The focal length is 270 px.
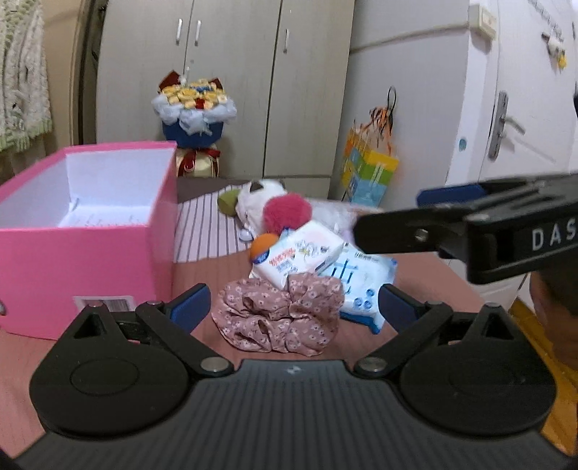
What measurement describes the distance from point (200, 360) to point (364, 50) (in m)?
1.272

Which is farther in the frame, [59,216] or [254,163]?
[254,163]

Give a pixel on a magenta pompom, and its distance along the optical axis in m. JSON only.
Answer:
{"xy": [287, 212], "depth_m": 0.303}

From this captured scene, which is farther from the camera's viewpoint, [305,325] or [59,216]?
[59,216]

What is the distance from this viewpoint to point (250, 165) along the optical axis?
1.109 meters

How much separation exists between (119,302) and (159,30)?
101.8cm

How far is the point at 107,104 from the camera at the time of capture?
0.763 meters

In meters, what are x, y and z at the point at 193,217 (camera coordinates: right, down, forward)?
(-0.153, -0.009, 0.399)

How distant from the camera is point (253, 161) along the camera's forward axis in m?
1.106

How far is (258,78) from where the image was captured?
0.952 m

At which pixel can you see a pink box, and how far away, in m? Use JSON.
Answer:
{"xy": [83, 260], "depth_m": 0.132}

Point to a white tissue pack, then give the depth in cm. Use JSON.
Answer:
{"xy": [296, 257], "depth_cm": 24.0}

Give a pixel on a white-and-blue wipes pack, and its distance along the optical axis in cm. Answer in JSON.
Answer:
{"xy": [361, 278], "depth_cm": 24.9}

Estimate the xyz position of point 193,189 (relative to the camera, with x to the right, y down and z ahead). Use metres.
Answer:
(-0.196, -0.068, 0.510)

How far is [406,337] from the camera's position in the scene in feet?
0.230

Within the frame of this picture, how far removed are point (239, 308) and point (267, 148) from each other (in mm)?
970

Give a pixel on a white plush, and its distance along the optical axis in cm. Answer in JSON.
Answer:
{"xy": [253, 203], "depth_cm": 34.9}

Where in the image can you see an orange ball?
[264, 244]

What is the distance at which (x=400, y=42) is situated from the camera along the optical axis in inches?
29.86

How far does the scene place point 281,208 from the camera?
12.08 inches

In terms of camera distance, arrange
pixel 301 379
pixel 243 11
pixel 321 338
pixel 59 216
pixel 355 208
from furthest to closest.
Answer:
pixel 243 11 → pixel 355 208 → pixel 59 216 → pixel 321 338 → pixel 301 379

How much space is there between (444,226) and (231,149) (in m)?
1.050

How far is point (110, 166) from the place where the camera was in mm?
348
